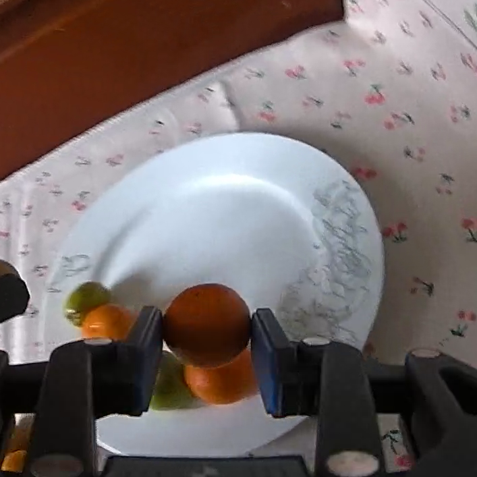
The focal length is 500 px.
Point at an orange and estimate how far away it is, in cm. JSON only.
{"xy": [204, 324], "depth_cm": 13.4}
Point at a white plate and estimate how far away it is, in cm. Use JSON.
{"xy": [261, 214], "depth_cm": 28.9}
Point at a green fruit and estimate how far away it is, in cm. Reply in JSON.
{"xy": [88, 297], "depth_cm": 27.6}
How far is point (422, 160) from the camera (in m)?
0.271
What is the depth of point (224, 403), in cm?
21.4
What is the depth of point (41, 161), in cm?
41.7
